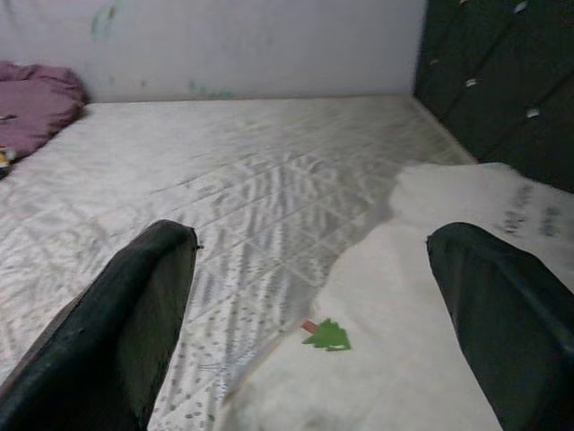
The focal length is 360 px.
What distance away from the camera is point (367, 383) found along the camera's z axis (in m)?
0.326

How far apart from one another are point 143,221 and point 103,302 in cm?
73.9

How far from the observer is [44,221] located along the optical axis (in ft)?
2.510

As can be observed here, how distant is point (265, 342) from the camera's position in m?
0.512

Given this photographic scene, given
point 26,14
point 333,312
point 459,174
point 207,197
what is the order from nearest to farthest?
1. point 333,312
2. point 459,174
3. point 207,197
4. point 26,14

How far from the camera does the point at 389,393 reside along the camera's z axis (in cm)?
31.6

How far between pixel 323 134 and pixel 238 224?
1.543 ft

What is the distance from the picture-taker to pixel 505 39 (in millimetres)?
785

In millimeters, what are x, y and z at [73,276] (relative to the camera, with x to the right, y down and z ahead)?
(-371, 108, 629)

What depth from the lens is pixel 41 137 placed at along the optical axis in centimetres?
107.6

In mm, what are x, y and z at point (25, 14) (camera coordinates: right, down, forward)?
(-881, -668, 1231)

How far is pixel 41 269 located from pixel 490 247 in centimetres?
74.7

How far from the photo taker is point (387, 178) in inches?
34.02

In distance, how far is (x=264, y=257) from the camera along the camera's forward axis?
653 mm

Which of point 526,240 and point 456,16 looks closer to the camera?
point 526,240

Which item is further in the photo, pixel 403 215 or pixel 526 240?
pixel 403 215

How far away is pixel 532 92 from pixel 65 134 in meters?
1.247

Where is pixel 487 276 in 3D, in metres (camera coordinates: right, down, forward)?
(0.043, 0.013, 0.078)

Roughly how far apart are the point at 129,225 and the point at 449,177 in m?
0.609

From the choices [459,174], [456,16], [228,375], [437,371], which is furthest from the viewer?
[456,16]

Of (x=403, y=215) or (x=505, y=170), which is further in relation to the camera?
(x=505, y=170)

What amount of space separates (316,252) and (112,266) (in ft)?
1.962

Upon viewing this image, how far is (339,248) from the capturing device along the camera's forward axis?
67.1 centimetres
